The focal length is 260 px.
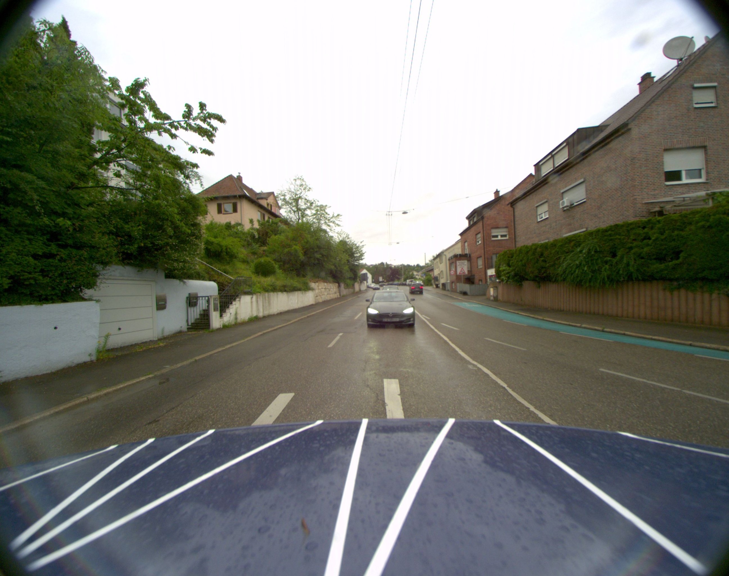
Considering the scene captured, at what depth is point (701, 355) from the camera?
648cm

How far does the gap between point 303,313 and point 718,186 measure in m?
22.1

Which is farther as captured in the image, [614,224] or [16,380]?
[614,224]

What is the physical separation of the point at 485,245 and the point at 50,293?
30863 mm

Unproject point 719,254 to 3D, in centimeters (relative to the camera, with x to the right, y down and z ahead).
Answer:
(1128, -117, 817)

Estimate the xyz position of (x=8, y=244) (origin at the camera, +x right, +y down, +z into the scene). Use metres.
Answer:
(-6.68, -0.86, 4.79)

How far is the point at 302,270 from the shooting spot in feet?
81.2

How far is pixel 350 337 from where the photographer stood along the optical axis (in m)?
8.76

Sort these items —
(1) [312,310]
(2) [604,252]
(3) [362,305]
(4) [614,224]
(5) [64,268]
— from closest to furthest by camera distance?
(5) [64,268]
(2) [604,252]
(4) [614,224]
(1) [312,310]
(3) [362,305]

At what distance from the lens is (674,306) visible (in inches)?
372

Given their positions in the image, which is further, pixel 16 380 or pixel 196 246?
pixel 196 246

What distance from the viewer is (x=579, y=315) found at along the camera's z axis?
12595mm

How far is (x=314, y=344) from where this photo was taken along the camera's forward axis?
8.12m

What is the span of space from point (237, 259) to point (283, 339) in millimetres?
8748

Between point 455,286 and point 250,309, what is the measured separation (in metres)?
28.3

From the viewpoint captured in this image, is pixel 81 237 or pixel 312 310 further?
pixel 312 310

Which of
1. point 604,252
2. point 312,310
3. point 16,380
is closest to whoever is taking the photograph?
point 16,380

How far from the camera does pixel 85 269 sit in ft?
19.5

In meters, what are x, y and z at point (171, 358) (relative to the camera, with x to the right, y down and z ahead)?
(-5.38, 1.86, 7.08)

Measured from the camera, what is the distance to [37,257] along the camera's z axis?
5146mm

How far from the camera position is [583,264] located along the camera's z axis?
458 inches

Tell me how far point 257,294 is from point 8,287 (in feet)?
30.5

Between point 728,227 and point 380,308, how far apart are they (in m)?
11.2
